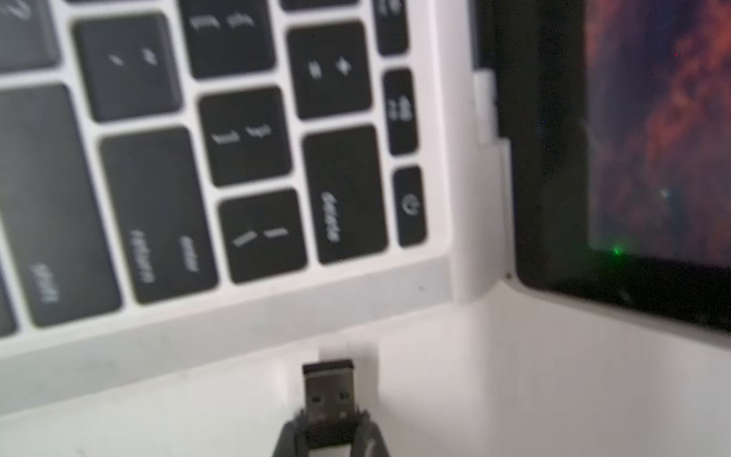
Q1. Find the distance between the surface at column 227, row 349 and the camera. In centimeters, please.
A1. 7.0 centimeters.

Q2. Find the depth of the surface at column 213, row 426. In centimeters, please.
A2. 7.5 centimeters.

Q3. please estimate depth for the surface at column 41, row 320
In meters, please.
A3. 0.060 meters.

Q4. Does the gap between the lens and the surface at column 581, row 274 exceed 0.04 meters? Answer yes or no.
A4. Yes.

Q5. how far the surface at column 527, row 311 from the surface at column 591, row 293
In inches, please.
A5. 0.5 inches.

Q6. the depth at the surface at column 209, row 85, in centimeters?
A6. 6.1 centimeters.

